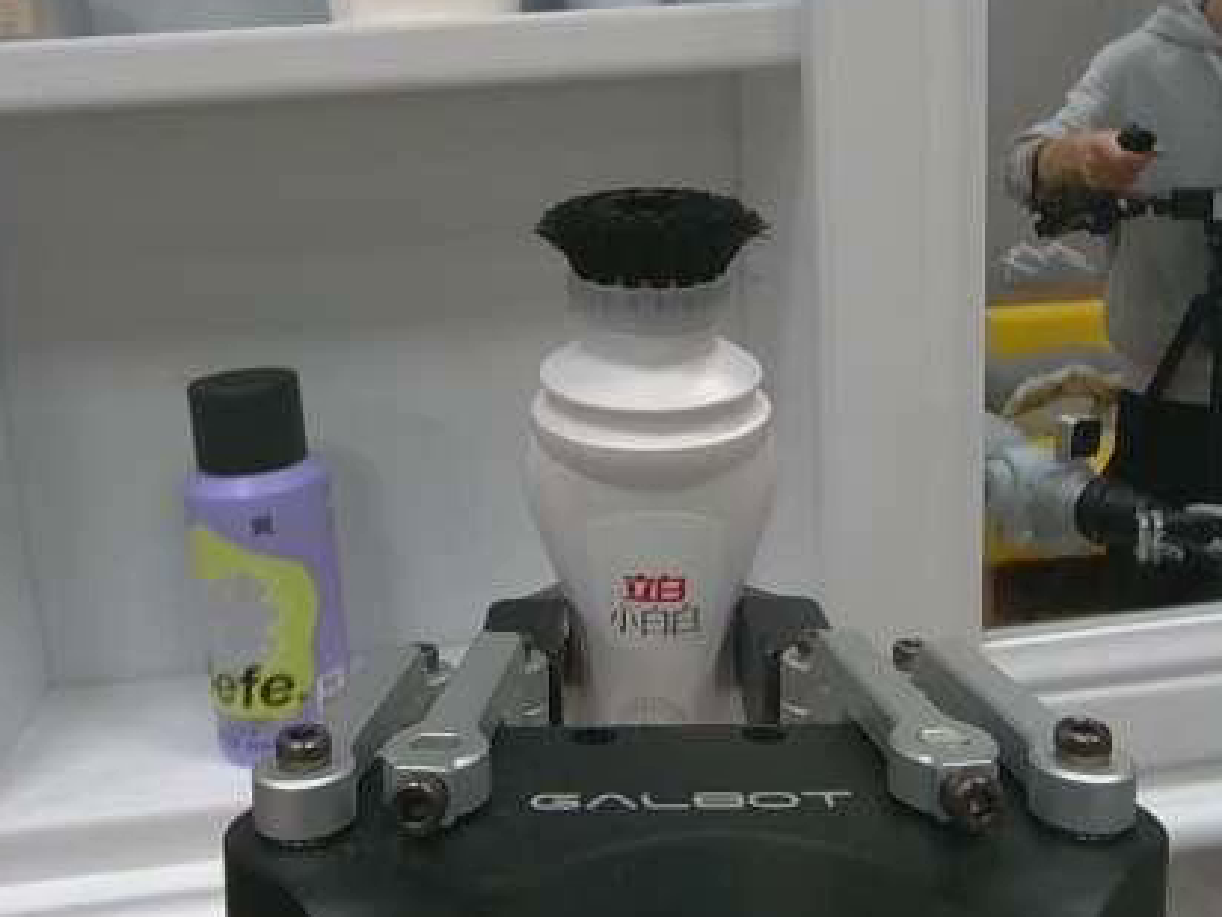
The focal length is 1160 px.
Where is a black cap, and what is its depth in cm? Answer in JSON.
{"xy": [247, 413], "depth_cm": 30.2}
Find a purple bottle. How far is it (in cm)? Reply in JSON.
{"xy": [262, 526], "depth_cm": 30.6}
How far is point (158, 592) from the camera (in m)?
0.371
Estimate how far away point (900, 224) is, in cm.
29.2
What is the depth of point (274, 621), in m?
0.313
